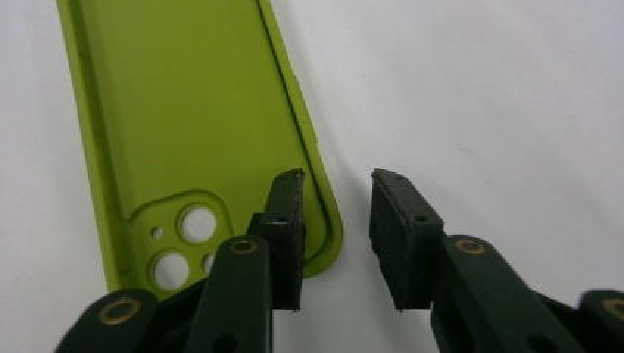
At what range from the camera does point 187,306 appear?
0.206ft

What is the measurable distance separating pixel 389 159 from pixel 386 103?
0.076ft

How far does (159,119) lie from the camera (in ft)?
0.40

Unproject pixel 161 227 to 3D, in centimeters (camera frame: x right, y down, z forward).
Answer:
(-5.4, 1.8, 11.5)

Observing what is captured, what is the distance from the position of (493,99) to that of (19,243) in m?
0.19

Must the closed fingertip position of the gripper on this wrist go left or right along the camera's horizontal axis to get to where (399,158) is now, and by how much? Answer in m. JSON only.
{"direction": "right", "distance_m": 0.025}

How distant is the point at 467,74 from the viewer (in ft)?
0.44

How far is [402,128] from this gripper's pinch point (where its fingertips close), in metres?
0.04

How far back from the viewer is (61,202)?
115 millimetres

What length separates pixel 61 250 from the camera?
112 mm

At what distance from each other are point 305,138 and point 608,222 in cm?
12.2

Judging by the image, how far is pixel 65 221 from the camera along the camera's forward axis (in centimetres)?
11.4

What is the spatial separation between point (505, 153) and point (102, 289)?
0.16 meters

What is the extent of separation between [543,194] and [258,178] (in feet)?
0.36

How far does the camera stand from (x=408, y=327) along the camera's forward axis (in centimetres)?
11.3

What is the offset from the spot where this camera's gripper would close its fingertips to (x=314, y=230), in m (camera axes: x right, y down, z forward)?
(-0.008, 0.013, 0.004)

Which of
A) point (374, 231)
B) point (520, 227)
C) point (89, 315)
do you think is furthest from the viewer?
point (520, 227)

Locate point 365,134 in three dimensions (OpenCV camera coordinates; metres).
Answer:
(0.021, -0.016, 0.126)

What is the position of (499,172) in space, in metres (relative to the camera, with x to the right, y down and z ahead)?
(0.074, -0.001, 0.125)

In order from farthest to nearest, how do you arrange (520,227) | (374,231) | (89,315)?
(520,227)
(374,231)
(89,315)

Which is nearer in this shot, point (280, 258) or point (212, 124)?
point (280, 258)

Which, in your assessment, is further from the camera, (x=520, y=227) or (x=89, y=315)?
(x=520, y=227)

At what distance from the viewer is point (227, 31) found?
13.1 centimetres

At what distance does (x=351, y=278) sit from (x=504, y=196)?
0.222ft

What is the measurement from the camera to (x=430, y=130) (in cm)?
12.8

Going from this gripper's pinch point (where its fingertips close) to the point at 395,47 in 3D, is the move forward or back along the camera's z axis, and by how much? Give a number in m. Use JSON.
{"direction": "forward", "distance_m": 0.022}
